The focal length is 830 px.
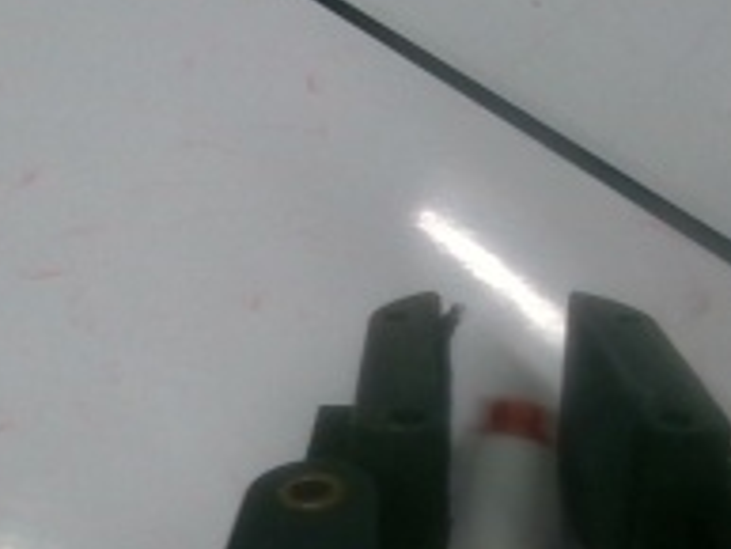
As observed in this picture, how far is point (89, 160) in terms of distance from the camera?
15.5 centimetres

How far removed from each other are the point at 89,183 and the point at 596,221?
3.49 inches

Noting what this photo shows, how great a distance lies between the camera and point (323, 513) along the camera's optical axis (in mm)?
67

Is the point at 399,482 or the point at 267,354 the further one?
the point at 267,354

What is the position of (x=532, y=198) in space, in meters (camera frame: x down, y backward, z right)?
(-0.012, -0.133, 0.027)

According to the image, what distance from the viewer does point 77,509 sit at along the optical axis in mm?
119

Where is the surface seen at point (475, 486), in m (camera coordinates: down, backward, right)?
(0.028, -0.106, 0.015)

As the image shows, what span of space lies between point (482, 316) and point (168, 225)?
5.6cm

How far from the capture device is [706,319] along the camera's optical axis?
116 millimetres

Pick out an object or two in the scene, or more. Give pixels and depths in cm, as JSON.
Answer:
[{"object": "white marker", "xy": [498, 531], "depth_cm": 10.3}]

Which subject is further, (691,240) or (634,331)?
(691,240)

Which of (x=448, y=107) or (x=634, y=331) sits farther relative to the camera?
(x=448, y=107)

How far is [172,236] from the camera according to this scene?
142mm

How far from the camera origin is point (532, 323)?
12.1 centimetres

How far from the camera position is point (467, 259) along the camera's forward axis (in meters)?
0.129

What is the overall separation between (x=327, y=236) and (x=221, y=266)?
0.059 feet

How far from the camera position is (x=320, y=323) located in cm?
12.8

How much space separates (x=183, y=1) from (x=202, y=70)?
21 millimetres
